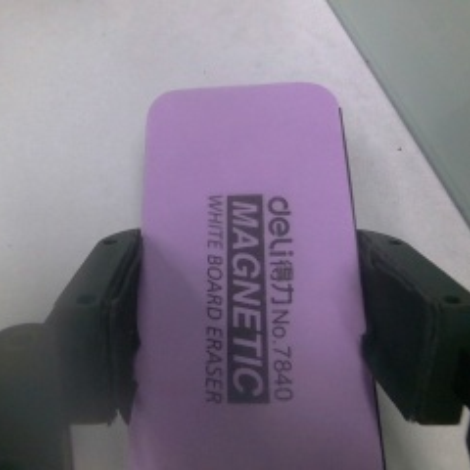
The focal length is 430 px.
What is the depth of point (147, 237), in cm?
9.0
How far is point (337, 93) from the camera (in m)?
0.143
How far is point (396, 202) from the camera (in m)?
0.127
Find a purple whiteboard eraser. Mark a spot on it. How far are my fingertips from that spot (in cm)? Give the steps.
Where the fingertips would meet: at (242, 259), depth ≈ 11.2 cm
Purple whiteboard eraser: at (253, 398), depth ≈ 7.7 cm
Ahead = object depth - fingertip depth = 7.7 - 11.2 = -3.5 cm
Right of the fingertips ≈ -0.1 cm
Down from the fingertips ≈ 2.3 cm
Distance = sqrt(ahead^2 + right^2 + down^2) = sqrt((-3.5)^2 + (-0.1)^2 + 2.3^2) = 4.2 cm
